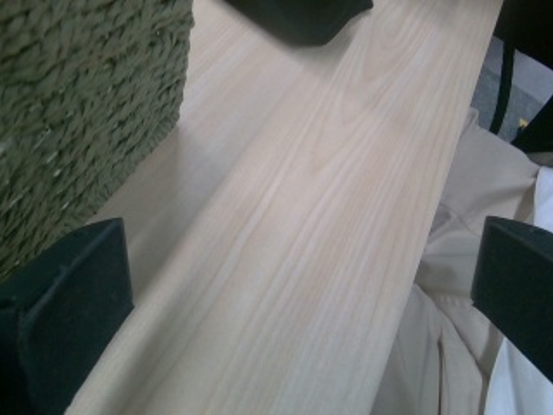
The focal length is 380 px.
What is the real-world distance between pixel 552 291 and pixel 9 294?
0.320 feet

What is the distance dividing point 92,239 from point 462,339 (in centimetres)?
27.6

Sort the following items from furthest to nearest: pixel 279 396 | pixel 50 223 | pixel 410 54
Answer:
pixel 410 54
pixel 279 396
pixel 50 223

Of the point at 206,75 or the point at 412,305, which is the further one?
the point at 412,305

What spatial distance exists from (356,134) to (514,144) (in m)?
0.410

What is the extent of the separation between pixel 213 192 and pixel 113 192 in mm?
44

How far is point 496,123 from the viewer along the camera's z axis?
1.540 feet

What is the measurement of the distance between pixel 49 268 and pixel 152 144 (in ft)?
0.350

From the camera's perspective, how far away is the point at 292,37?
22.8cm

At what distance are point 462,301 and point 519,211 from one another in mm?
100

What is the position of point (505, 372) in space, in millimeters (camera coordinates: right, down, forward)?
(150, 109, 249)

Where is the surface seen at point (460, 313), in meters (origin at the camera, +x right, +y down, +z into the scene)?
(0.136, 0.079, 0.281)

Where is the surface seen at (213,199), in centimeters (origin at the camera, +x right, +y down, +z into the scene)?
(-2.9, -0.4, 17.3)

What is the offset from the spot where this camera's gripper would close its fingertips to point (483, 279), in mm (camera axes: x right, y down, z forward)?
(44, 10, -23)

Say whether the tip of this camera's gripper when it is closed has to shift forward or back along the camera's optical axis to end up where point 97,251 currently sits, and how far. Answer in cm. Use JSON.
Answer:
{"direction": "back", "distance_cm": 3.8}

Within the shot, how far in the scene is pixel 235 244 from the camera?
0.168 meters

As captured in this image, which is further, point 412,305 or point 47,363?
point 412,305

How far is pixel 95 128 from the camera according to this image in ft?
0.378

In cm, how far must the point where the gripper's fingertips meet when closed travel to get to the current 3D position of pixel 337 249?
7.5

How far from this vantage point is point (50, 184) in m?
0.111

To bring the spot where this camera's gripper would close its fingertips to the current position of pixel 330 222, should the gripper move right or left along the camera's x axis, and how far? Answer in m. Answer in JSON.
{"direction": "right", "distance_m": 0.021}

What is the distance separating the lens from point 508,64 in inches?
17.36

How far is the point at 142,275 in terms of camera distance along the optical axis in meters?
0.149

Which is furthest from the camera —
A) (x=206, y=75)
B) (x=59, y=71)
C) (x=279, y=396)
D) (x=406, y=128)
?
(x=406, y=128)

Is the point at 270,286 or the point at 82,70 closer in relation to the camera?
the point at 82,70

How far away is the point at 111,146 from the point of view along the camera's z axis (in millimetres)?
132

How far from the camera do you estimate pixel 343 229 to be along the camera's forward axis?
18.9 centimetres
